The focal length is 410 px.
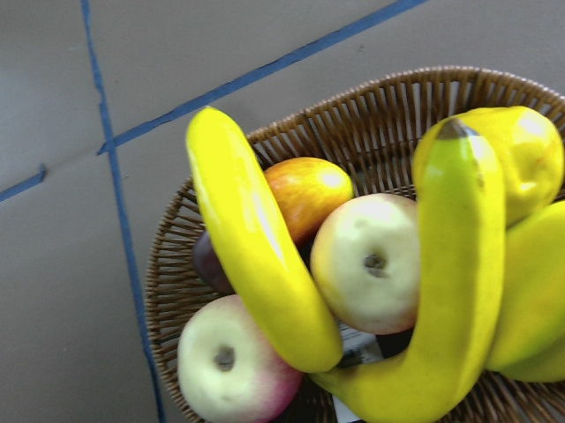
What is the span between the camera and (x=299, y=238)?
0.818 ft

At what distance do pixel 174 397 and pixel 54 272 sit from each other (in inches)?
7.83

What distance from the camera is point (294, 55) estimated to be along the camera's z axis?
327 mm

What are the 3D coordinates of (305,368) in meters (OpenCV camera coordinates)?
(0.012, 0.087, 0.224)

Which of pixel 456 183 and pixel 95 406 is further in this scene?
pixel 95 406

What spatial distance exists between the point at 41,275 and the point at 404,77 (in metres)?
0.381

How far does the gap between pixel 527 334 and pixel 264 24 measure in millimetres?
291

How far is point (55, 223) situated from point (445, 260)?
1.227ft

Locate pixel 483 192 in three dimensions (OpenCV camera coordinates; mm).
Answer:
(80, -7, 164)

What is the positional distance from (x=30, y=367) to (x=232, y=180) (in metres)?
0.333

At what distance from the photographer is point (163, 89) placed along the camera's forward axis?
371 millimetres

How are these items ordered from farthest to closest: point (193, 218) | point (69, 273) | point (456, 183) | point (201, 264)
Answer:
point (69, 273) → point (193, 218) → point (201, 264) → point (456, 183)

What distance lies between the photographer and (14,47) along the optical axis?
0.450 m

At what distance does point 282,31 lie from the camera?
33.3 centimetres

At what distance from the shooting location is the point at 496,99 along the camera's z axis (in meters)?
0.240

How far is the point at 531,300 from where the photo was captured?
0.188 meters

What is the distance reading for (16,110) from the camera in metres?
0.439

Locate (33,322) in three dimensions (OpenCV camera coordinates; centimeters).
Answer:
(-24.9, 11.1, 40.4)

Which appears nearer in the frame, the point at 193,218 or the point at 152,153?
the point at 193,218

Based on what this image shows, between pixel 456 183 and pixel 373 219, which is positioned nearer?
pixel 456 183

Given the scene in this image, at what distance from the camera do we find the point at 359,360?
27.5cm

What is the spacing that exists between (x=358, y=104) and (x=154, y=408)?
0.295 m

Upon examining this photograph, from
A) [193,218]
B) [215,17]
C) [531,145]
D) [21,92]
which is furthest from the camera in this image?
[21,92]
